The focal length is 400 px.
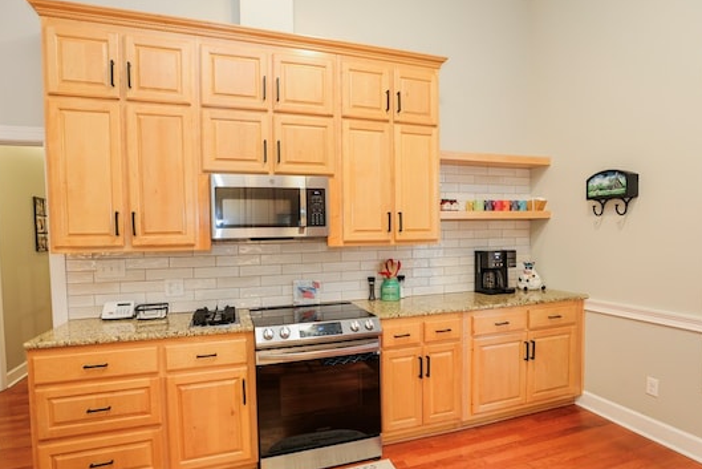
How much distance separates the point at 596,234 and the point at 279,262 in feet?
8.02

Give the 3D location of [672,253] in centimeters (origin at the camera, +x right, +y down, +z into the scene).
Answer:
(209, 12, 256)

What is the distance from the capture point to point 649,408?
2.67m

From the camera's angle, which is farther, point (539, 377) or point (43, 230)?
point (43, 230)

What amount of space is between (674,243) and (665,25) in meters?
1.41

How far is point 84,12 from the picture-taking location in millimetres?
2238

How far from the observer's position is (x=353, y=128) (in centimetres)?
271

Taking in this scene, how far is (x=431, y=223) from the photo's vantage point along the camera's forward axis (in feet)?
9.54

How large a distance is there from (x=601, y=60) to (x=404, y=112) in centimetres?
160

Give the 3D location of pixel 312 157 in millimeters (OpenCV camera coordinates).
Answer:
(-249, -496, 2621)

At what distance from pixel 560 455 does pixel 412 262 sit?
5.46 ft

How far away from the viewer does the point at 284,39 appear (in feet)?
8.41

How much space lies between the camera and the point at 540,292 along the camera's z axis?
3262 millimetres

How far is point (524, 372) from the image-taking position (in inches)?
116

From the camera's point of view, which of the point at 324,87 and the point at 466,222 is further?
the point at 466,222

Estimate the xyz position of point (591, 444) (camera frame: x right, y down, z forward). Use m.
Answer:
(1.61, 1.41, 2.59)

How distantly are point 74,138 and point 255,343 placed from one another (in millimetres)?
1507

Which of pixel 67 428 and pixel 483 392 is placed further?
pixel 483 392

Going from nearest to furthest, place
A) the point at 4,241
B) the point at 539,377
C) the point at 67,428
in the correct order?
the point at 67,428 < the point at 539,377 < the point at 4,241

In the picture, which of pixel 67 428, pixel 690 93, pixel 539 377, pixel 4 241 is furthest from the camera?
pixel 4 241

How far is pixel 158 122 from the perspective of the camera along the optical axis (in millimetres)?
2373

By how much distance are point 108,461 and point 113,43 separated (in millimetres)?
2278

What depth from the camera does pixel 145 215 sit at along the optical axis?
235 centimetres
